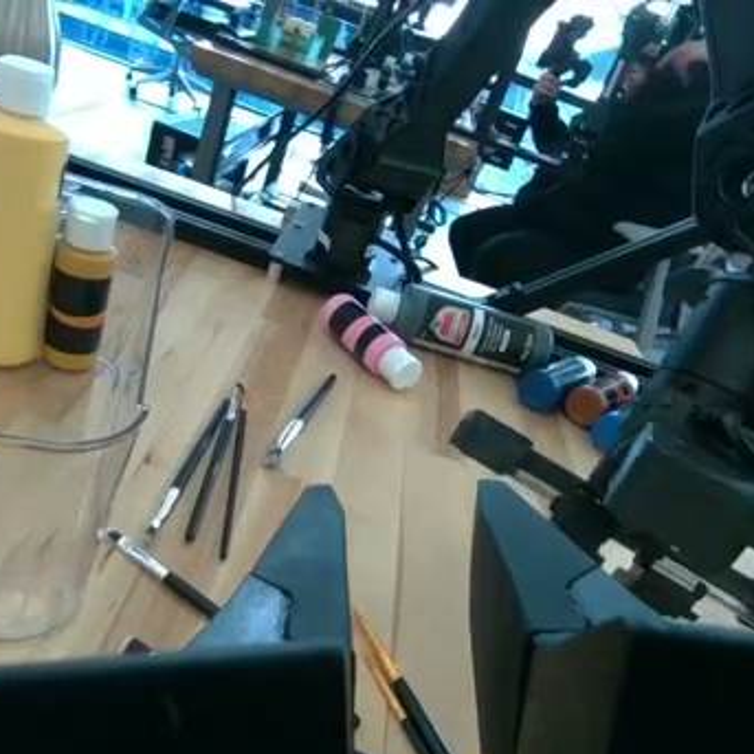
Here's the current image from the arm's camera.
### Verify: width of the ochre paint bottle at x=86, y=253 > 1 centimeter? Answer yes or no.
yes

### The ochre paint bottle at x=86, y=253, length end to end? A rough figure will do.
10 centimeters

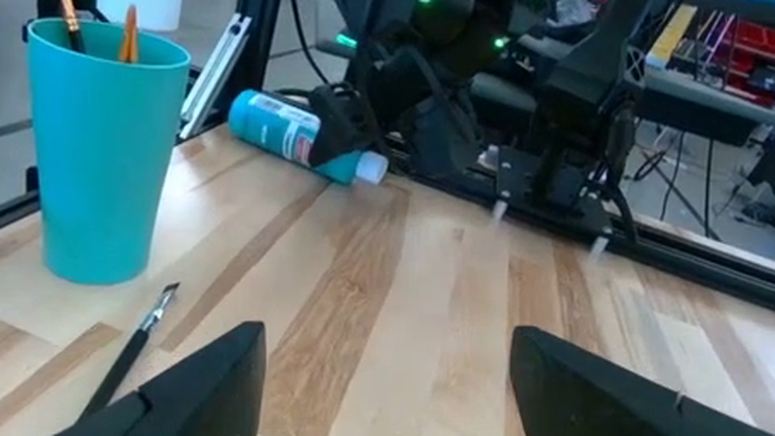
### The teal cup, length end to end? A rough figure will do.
14 centimeters

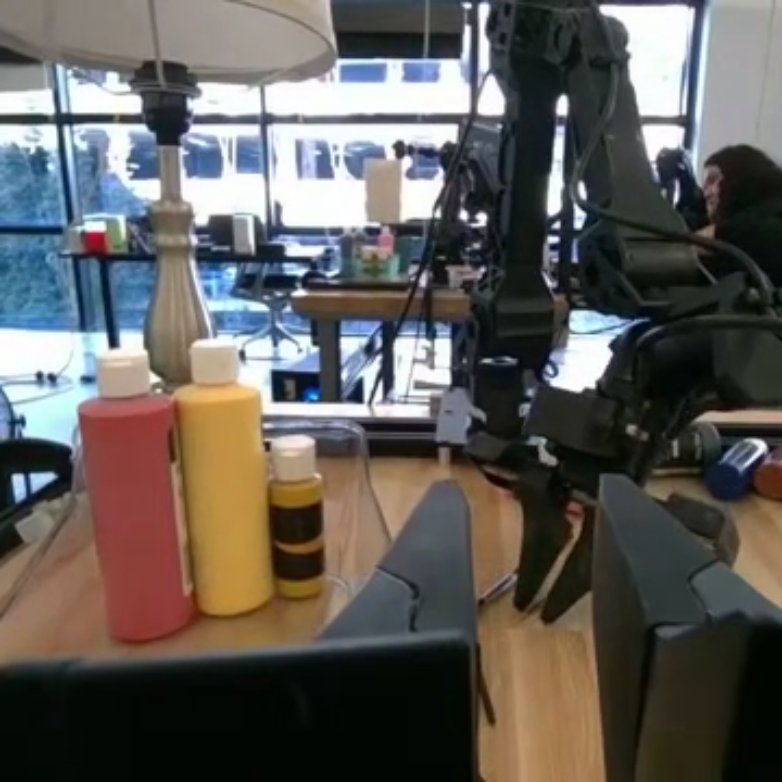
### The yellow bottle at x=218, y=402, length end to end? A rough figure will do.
17 centimeters

